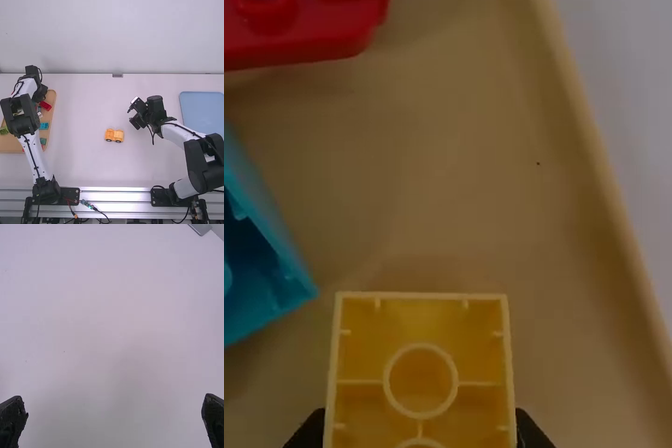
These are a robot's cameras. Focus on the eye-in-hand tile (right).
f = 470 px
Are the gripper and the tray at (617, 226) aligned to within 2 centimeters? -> No
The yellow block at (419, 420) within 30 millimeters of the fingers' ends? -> Yes
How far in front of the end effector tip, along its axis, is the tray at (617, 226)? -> ~1.0 inches
